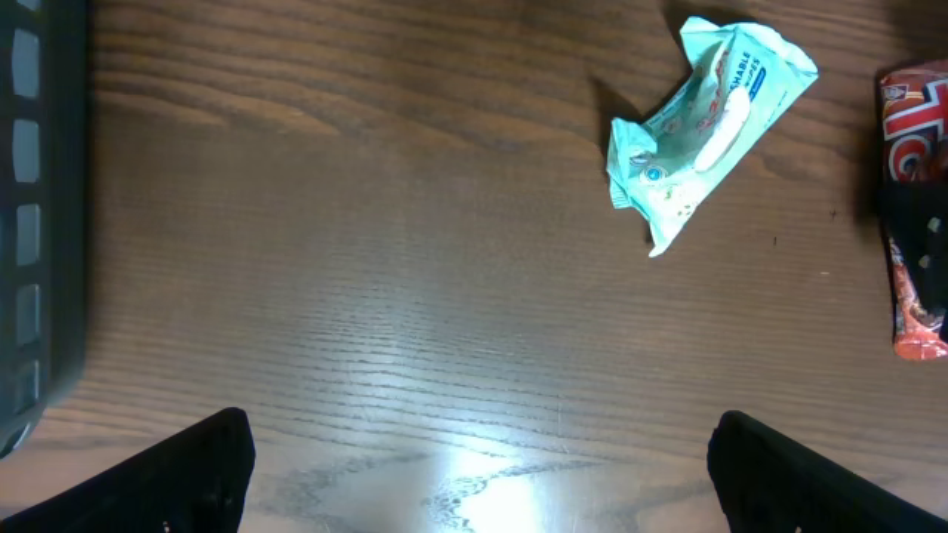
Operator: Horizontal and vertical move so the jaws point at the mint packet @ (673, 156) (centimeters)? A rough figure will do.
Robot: right 10 and up 2
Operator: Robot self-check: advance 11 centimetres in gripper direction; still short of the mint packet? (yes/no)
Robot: yes
